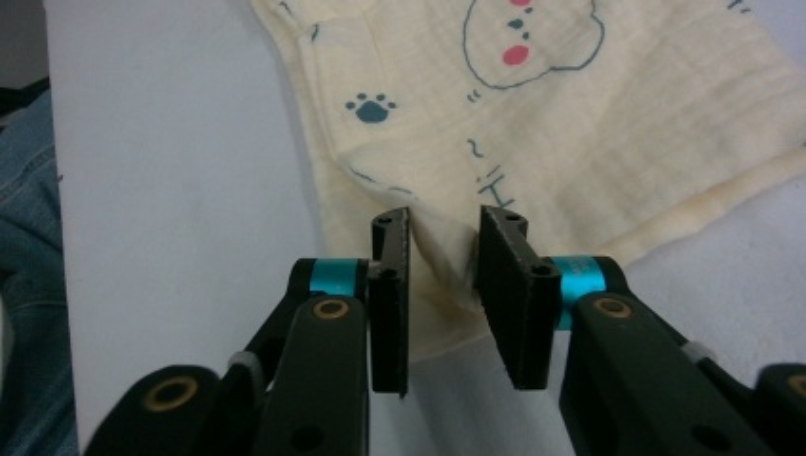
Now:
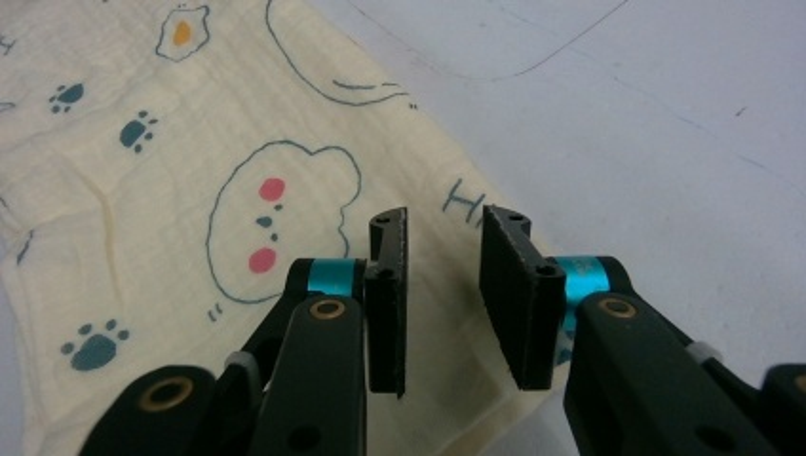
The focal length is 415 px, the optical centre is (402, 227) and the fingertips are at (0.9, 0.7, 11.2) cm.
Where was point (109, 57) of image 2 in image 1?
out of view
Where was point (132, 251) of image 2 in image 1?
[394, 49]
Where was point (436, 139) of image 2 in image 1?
out of view
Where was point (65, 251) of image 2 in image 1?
[345, 38]
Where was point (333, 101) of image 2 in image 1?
out of view
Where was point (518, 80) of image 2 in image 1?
out of view
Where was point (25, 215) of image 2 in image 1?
[302, 16]
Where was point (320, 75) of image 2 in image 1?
out of view
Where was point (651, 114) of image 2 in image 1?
out of view
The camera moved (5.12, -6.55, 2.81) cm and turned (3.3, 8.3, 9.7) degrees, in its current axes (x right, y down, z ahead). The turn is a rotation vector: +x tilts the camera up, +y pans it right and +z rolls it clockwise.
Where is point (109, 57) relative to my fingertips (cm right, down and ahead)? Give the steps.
In image 1: out of view, so can't triangulate
Depth ~ 17.9 cm
Right of the camera ~ -12.8 cm
Down from the camera ~ -7.4 cm
From the fingertips = (right, down, depth) - fingertips = (-12.8, -7.4, 17.9) - (0.9, 0.7, 11.2) = (-13.7, -8.1, 6.7) cm
Is that point where the fingertips would close? no
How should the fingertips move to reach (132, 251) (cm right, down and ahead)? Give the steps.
In image 1: (394, 49)
Lens distortion: small
Without the rotation = (394, 49) rotated by (-3.3, -8.3, -9.7) degrees = (306, 83)
Disparity in x = 306 - 132 = 174 px
Pixels from centre = 306 - 402 = -96 px
Depth = (focal length * move right - pixels from centre * move ahead) / disparity = (415 * 5.12 - (-96) * 2.81) / 174 = (2124.8 - (-269.76)) / 174 = 2394.56 / 174 = 13.8 cm
Right of the camera = (x - centre x) * depth / focal length = (132 - 402) * 13.8 / 415 = -9.0 cm
Down from the camera = (y - centre y) * depth / focal length = (251 - 227) * 13.8 / 415 = 0.8 cm
From the fingertips = (right, down, depth) - fingertips = (-9.0, 0.8, 13.8) - (0.9, 0.7, 11.2) = (-9.9, 0.1, 2.6) cm
Is that point where the fingertips would close? no
